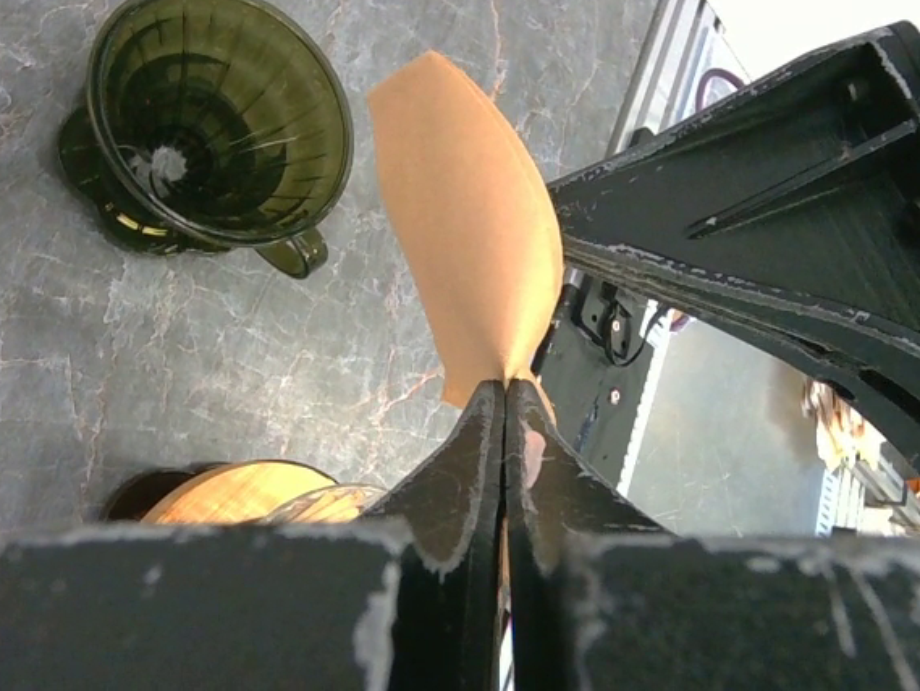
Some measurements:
Width-wise, the brown paper coffee filter comes in at 0.034 m.
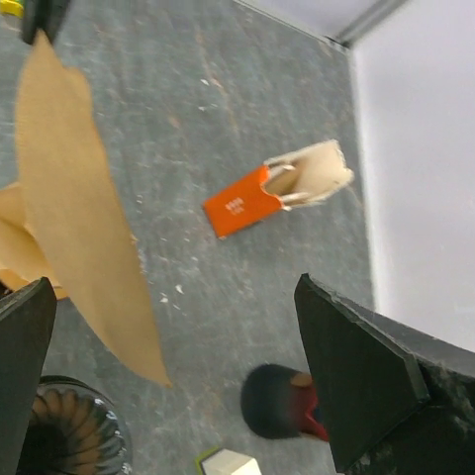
Width-wise, the orange filter box comes in at 0.060 m.
